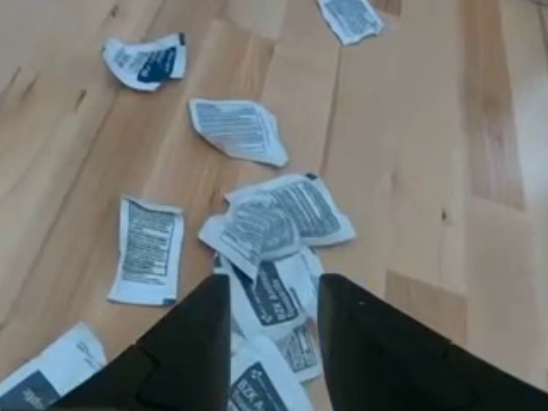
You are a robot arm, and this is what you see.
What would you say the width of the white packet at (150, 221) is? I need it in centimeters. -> approximately 2.7 cm
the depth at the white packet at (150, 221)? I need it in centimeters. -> approximately 25.6 cm
